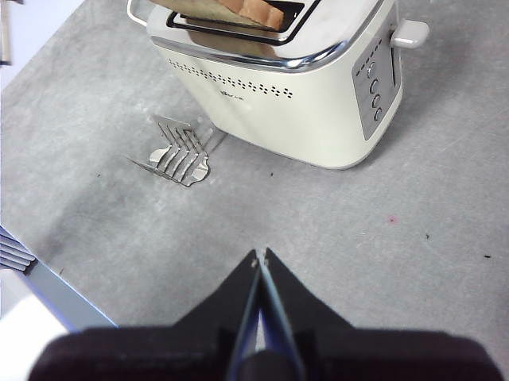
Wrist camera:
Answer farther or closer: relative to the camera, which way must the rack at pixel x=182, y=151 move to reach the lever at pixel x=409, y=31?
closer
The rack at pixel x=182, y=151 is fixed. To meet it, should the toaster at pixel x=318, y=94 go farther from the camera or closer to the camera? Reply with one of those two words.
farther
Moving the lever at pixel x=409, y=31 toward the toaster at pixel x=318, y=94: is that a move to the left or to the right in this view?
left
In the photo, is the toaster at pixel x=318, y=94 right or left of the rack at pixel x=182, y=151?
right
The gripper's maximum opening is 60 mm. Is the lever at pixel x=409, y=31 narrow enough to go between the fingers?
yes
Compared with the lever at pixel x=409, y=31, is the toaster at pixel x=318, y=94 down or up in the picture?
down
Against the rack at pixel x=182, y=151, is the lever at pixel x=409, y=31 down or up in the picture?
up
